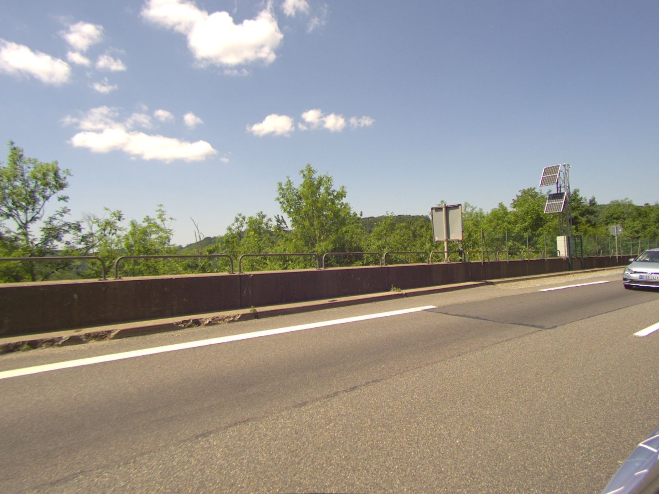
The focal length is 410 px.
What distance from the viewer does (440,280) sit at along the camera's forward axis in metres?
13.9

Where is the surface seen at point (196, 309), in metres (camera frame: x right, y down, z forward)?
(-2.60, 1.17, 7.97)

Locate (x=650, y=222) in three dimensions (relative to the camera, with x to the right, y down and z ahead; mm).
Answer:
(44768, -3241, 57735)

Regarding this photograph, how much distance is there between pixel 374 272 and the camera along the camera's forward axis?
38.2 ft

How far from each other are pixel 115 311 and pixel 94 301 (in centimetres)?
38

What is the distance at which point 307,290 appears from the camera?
9.91 meters

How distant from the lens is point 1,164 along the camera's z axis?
17.0 m

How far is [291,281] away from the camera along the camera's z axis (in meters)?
9.61

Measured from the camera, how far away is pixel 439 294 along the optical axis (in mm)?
11892

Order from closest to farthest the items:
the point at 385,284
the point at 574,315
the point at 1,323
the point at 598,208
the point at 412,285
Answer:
the point at 1,323
the point at 574,315
the point at 385,284
the point at 412,285
the point at 598,208

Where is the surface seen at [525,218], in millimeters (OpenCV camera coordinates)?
(15815, -2200, 33176)

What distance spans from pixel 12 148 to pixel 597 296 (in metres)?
23.7

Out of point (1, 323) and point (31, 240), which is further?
point (31, 240)

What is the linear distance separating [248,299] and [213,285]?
881 millimetres

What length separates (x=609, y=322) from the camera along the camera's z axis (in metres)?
8.01

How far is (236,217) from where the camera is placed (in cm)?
2693

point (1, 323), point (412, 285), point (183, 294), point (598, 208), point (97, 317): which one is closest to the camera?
point (1, 323)

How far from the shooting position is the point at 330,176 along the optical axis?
18308mm

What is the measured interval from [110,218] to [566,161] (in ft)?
82.7

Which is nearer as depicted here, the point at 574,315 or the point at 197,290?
the point at 197,290

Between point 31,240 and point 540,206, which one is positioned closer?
point 31,240

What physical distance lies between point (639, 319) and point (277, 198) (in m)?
13.2

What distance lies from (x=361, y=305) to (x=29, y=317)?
6.48 m
